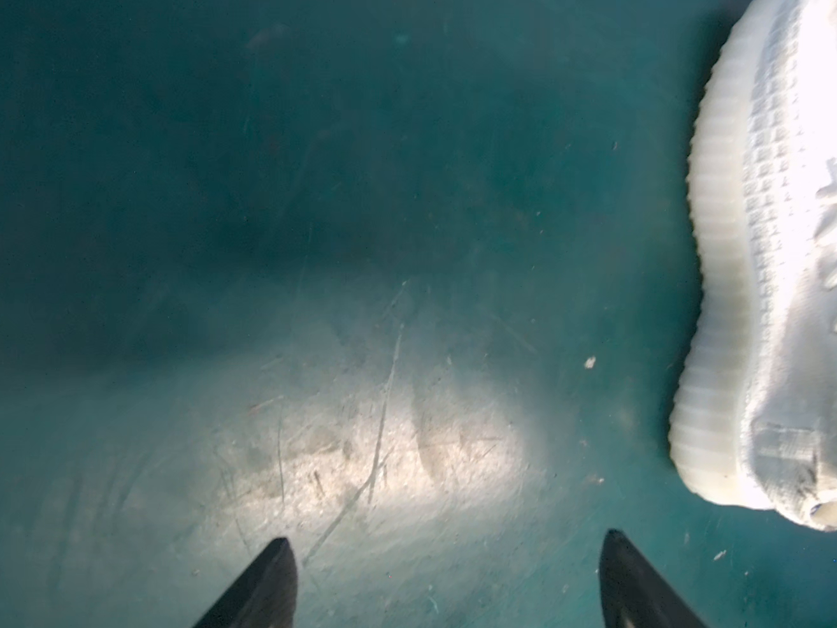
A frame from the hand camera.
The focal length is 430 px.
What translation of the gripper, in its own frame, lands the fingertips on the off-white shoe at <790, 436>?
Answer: right 153 millimeters, down 44 millimeters and forward 79 millimeters
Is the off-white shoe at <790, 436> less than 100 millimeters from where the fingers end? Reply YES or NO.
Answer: NO
